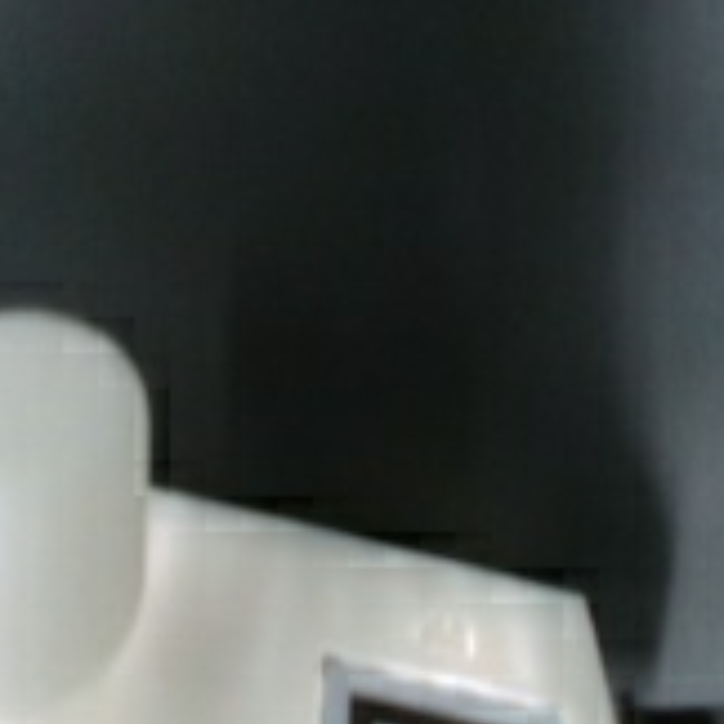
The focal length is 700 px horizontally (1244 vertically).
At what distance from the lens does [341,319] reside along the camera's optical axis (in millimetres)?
97

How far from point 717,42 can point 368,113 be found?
1.71 inches

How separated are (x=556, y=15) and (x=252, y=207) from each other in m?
0.041

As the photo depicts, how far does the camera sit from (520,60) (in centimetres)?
8.8

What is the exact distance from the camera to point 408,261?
9.5cm

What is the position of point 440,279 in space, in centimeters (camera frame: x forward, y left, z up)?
(9.5, -1.1, 0.6)

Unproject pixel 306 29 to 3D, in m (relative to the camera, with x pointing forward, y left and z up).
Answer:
(0.089, 0.007, 0.023)

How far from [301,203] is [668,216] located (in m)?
0.048

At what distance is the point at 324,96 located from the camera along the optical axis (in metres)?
0.090

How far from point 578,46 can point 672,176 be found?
1.6 cm

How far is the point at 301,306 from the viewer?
0.318ft

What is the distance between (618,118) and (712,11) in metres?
0.013

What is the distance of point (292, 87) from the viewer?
9.0cm

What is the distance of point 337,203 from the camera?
3.68 inches

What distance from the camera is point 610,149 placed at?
0.090m

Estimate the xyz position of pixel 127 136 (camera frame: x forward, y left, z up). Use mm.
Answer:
(93, 30, 16)

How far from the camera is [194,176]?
9.4 centimetres
